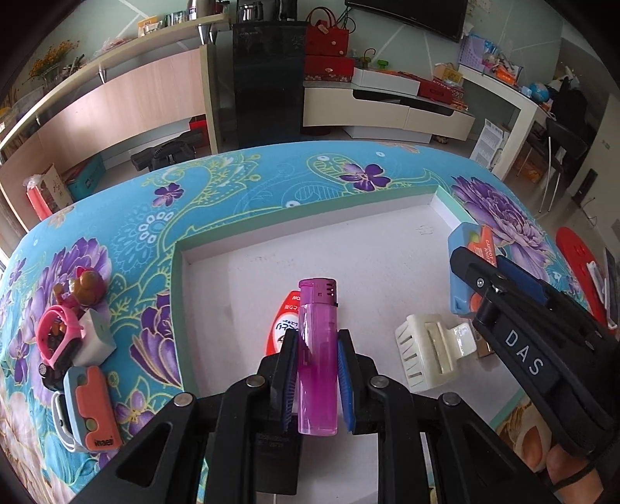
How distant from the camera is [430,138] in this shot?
137.3 cm

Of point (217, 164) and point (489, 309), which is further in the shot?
point (217, 164)

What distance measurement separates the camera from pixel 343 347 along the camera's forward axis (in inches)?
3.97

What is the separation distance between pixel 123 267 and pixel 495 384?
36.8cm

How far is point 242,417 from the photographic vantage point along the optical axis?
5.8 cm

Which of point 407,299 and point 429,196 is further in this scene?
point 429,196

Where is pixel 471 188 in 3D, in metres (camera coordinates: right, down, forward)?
(0.248, -0.135, 0.301)

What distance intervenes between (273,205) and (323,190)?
0.062 m

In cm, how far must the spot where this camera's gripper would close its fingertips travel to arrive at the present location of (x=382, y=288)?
8.8

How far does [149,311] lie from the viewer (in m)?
0.168

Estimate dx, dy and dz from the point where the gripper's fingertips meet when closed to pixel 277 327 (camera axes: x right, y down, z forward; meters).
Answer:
(-0.024, 0.000, 0.020)

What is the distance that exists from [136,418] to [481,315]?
22.4 cm

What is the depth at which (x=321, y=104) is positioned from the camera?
0.991 meters

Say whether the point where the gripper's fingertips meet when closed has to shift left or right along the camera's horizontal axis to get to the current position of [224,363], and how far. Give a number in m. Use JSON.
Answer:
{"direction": "left", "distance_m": 0.063}

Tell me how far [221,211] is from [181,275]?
0.089 m

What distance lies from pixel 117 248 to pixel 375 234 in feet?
0.923

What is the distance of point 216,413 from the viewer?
0.211 feet

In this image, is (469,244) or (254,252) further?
(254,252)

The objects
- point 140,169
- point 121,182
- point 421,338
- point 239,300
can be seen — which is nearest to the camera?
point 421,338

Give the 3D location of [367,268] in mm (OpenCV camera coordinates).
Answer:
(47, -4, 204)

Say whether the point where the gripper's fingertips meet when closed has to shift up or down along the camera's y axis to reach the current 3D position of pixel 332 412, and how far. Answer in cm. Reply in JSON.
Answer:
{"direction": "down", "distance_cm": 3.1}

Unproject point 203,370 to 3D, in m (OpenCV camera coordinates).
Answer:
(-0.078, 0.068, 0.144)

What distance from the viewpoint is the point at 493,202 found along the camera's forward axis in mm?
292

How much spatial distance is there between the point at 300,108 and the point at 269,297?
114.6 cm

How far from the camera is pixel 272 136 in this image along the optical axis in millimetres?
1052

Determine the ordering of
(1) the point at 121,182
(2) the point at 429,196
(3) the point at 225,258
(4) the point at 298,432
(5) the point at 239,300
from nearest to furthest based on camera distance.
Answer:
(4) the point at 298,432 < (5) the point at 239,300 < (3) the point at 225,258 < (2) the point at 429,196 < (1) the point at 121,182

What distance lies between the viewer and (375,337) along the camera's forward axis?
169 mm
